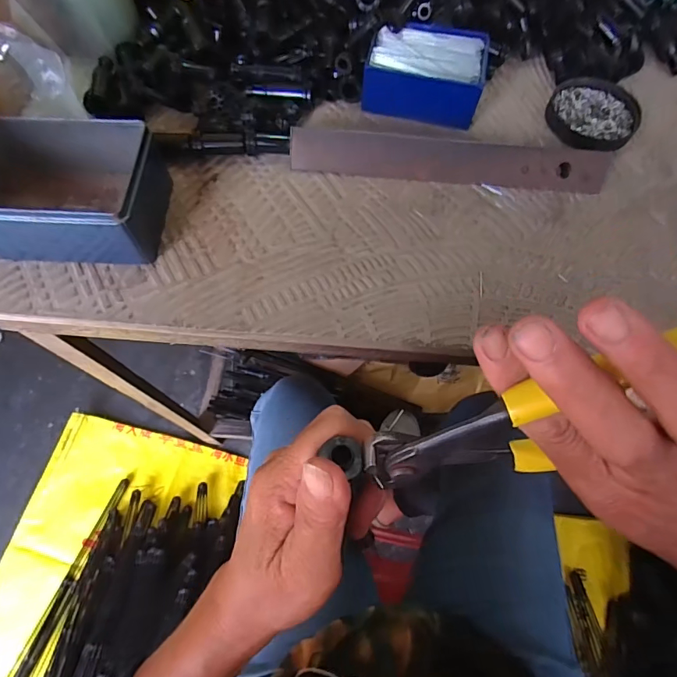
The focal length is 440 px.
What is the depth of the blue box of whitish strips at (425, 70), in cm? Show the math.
Opposite edges: (365, 64), (485, 82)
Physical size ≈ 11.7 cm
Size in pixels = √((485 - 365)² + (82 - 64)²) = 121 px
Depth = focal length · physical size / size in pixels = 440 · 11.7 / 121 = 42.5 cm
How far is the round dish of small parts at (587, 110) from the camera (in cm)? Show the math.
Opposite edges: (545, 114), (641, 114)
Physical size ≈ 9.6 cm
Size in pixels = 641 - 545 = 96 px
Depth = focal length · physical size / size in pixels = 440 · 9.6 / 96 = 44.0 cm
